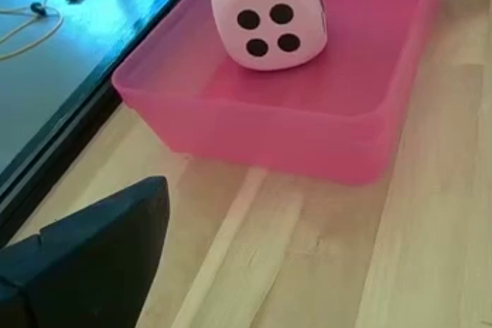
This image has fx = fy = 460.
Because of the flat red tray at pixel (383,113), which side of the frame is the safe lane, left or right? Left
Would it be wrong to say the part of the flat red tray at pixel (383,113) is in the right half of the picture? No
